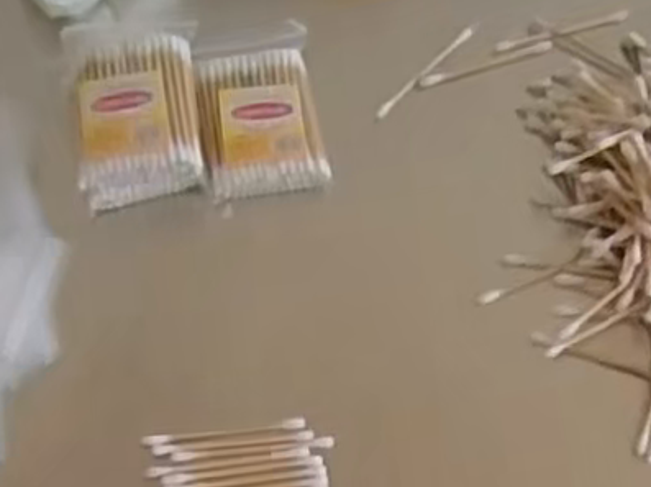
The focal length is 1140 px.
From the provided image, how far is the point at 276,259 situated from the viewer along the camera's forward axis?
0.54m

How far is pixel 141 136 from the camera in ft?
1.71

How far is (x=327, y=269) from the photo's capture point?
0.54 metres

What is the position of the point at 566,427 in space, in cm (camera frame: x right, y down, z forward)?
(10.8, 8.2, 50.9)

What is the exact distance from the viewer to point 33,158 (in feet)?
1.83

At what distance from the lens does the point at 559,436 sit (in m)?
0.51

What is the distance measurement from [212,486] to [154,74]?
0.19 metres

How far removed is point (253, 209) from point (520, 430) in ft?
0.54

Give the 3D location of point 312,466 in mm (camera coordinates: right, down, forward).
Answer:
(-6, 97, 493)

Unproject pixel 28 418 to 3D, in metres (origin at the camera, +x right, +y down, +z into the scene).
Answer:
(-0.130, 0.077, 0.493)

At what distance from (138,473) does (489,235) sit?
198mm

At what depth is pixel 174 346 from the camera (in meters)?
0.52

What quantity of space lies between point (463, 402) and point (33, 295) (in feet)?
0.66

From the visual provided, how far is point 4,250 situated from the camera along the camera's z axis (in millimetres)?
523

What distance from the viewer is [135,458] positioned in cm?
49.4

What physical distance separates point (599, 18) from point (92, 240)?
28.3 centimetres

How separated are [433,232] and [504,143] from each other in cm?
6.0

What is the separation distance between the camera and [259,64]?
1.848 ft
